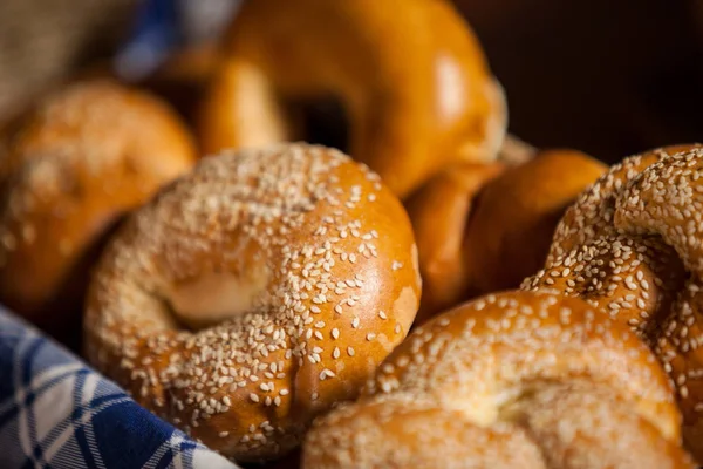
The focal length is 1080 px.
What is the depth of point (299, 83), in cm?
41.9
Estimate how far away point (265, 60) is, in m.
0.428
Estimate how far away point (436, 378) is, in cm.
26.3
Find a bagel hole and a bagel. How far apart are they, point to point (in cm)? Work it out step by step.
Bagel hole: at (215, 298), depth ~ 33.6 cm
Bagel: at (254, 294), depth ~ 32.5 cm
Difference across the image ~ 1.3 cm
Depth difference = 33.6 - 32.5 = 1.1 cm
Straight-line distance = sqrt(difference across the image**2 + depth difference**2) = sqrt(1.3**2 + 1.1**2) = 1.7 cm
